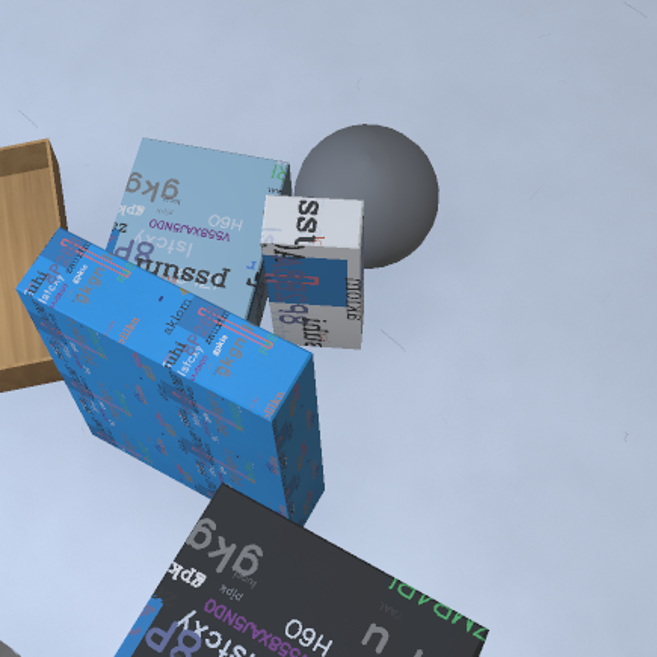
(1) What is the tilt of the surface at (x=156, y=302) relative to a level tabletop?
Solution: approx. 0 deg
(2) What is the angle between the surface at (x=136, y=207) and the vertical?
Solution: approx. 90 deg
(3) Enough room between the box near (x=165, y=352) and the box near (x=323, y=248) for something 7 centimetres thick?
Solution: no
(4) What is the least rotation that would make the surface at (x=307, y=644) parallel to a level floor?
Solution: approx. 0 deg
